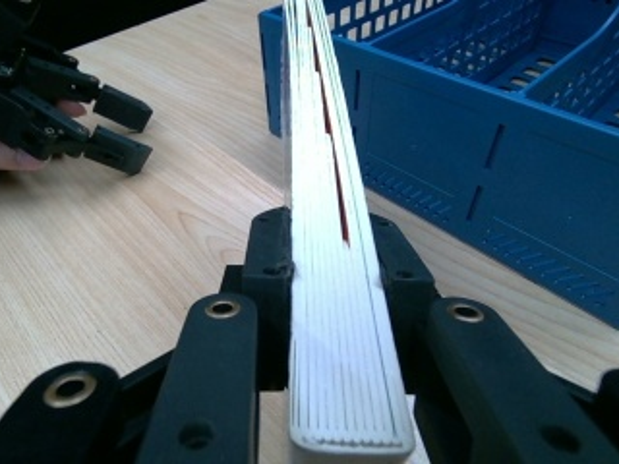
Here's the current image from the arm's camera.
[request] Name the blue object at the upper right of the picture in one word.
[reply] Basket
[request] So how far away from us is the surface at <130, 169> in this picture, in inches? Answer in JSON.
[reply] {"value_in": 11.2}
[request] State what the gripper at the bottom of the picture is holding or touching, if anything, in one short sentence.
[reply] The gripper is holding a long white object with thin lines running along it.
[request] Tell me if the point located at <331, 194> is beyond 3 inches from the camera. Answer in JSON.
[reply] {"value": true}
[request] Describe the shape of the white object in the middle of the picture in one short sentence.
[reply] It is long, narrow and straight-sided, with slightly rounded corners at the near end.
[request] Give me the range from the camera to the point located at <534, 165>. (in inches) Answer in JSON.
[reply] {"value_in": 7.5}
